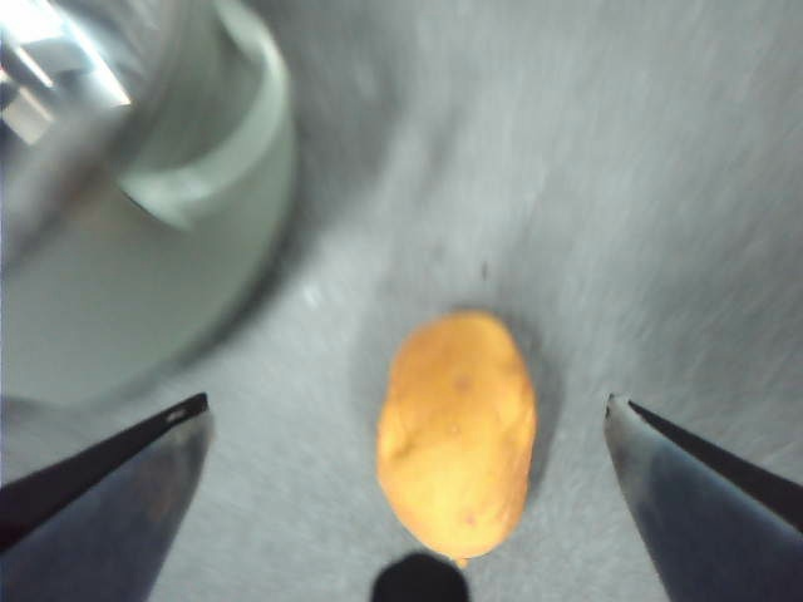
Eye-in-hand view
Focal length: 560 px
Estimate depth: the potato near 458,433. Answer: About 20.2 cm
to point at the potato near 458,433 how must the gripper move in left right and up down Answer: 1.7 cm right / 4.5 cm down
